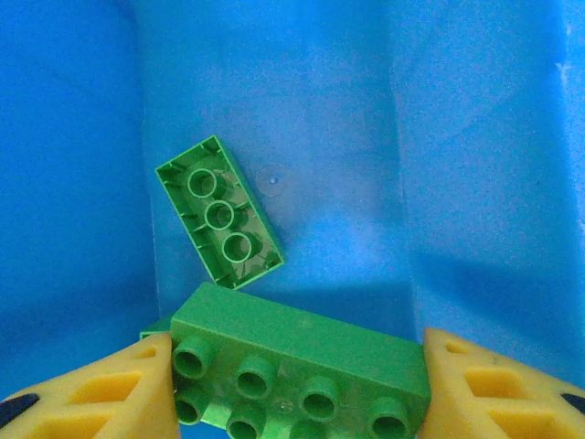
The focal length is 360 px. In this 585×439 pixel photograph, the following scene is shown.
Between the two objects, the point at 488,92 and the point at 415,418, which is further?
the point at 488,92

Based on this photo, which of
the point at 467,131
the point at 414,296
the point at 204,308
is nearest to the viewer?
the point at 204,308

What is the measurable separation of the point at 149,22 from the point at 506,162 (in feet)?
0.582

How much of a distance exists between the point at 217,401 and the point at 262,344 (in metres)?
0.022

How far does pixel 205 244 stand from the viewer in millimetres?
165

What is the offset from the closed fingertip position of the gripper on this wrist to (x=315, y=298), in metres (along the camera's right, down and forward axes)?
(0.010, 0.003, 0.079)

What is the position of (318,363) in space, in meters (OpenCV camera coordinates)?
(0.005, 0.031, 0.076)

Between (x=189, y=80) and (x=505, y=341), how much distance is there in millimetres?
172

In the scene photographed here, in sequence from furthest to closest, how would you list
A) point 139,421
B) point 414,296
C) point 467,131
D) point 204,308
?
point 414,296
point 467,131
point 204,308
point 139,421

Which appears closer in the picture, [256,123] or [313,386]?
[313,386]

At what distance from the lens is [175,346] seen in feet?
0.284

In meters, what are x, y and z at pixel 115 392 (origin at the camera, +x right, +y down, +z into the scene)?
(-0.036, 0.035, 0.071)

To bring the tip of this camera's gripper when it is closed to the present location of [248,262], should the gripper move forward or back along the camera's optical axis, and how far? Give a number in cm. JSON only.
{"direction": "forward", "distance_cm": 7.5}

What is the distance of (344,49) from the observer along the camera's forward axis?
0.174m

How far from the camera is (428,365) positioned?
3.10 inches

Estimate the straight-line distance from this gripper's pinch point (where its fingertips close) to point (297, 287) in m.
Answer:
0.080

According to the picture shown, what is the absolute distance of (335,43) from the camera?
174 millimetres

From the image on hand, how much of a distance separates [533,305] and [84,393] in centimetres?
10.2

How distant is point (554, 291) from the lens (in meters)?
0.079

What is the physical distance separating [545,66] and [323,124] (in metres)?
0.106

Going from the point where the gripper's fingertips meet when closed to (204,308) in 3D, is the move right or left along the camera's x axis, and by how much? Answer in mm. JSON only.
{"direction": "left", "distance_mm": 23}

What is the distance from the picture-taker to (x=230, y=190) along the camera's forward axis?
168mm

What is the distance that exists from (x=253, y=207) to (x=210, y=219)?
20 mm

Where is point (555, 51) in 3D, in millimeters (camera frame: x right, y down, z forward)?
(55, -35, 74)

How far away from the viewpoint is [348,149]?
173mm

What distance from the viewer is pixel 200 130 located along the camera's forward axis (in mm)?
178

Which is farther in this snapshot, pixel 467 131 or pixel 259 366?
pixel 467 131
